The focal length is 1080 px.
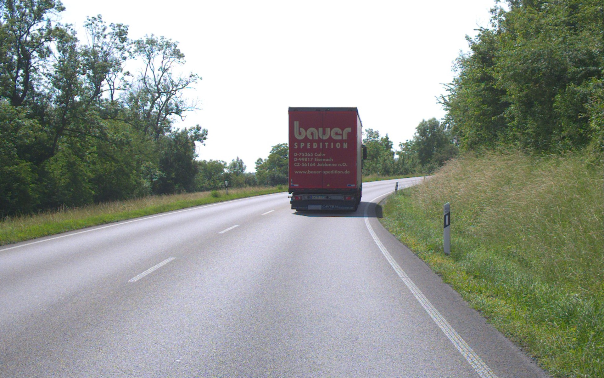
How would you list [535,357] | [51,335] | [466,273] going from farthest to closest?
1. [466,273]
2. [51,335]
3. [535,357]

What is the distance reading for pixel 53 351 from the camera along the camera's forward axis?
9.30 metres

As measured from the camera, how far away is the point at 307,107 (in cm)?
3909

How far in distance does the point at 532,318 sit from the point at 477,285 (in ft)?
11.2

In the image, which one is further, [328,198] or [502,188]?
[328,198]

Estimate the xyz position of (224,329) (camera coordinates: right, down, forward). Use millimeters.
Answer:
(-742, 1408, 10628)

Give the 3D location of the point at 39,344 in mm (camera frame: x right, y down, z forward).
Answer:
(-2331, 1411, 9652)

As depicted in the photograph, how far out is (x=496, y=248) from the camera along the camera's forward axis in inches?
812

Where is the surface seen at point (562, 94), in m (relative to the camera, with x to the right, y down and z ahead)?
(7.54, -2.57, 30.98)

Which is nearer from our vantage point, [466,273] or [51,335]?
[51,335]

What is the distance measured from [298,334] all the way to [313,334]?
159 mm

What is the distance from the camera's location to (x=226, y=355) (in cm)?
913

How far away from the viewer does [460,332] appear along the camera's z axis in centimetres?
1049

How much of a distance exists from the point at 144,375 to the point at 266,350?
1421 millimetres

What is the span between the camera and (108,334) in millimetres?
10244

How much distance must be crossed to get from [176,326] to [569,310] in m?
3.96

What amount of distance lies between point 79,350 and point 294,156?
97.4 feet

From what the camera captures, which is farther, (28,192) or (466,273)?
(28,192)

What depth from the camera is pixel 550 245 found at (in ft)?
60.2

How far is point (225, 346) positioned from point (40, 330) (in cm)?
205

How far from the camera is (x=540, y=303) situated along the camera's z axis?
12068mm

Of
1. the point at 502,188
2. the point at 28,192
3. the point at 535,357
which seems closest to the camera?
the point at 535,357

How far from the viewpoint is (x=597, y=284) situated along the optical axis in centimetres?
1408
